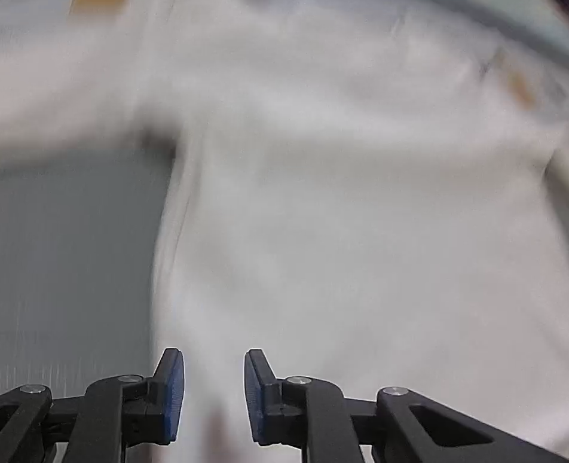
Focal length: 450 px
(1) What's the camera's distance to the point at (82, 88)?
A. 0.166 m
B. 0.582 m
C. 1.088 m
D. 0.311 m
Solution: D. 0.311 m
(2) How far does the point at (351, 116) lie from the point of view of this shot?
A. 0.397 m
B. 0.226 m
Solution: A. 0.397 m
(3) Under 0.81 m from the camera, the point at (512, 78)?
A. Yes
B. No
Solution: A. Yes
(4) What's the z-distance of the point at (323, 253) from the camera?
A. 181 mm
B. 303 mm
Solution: B. 303 mm
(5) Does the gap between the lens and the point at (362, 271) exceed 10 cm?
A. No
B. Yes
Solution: B. Yes
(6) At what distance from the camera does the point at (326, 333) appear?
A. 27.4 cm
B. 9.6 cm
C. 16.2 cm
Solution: A. 27.4 cm
